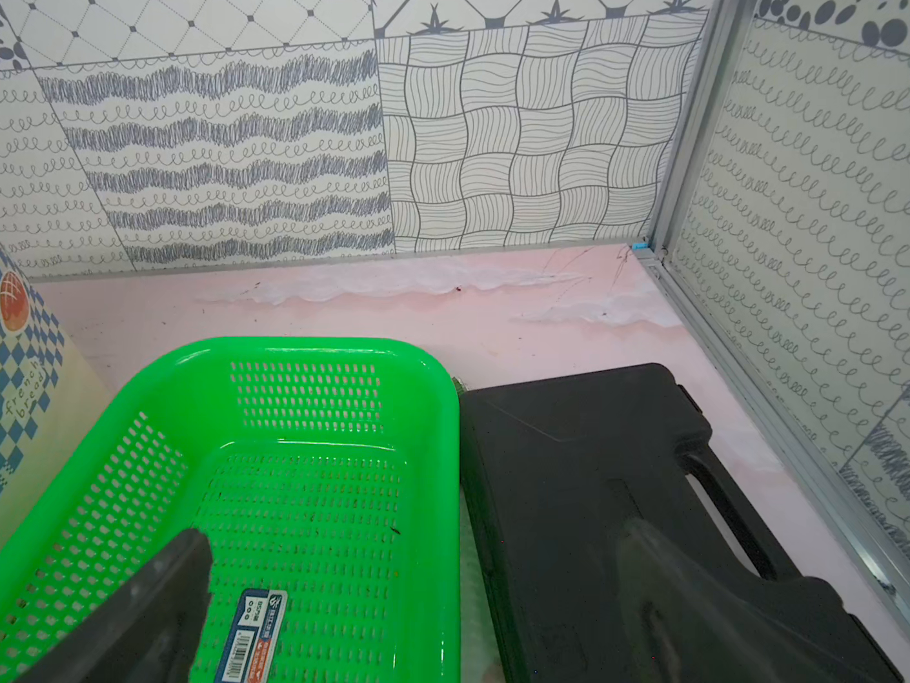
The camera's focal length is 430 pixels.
Determine whether the basket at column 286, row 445 is positioned to the right of the gripper in the frame. Reply YES or NO. -> NO
How far ahead of the fingertips, in the direction they point, is the basket? [m] -> about 0.240 m
